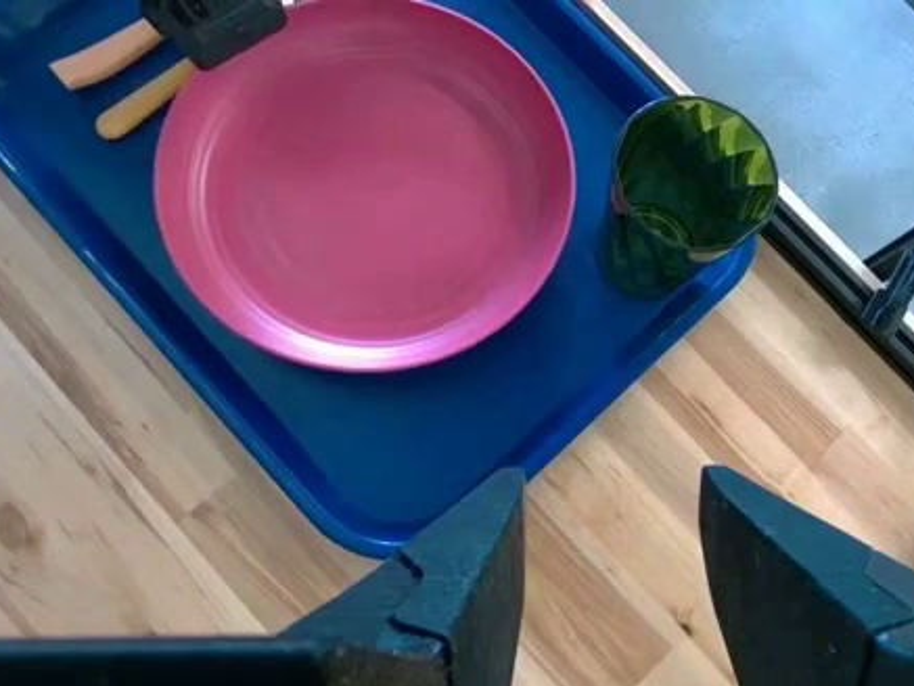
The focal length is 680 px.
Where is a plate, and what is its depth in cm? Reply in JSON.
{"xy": [364, 168], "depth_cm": 44.4}
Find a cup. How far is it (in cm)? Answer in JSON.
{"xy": [695, 166], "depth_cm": 39.2}
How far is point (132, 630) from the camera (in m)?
0.382
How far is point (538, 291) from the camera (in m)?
0.452
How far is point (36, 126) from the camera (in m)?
0.432
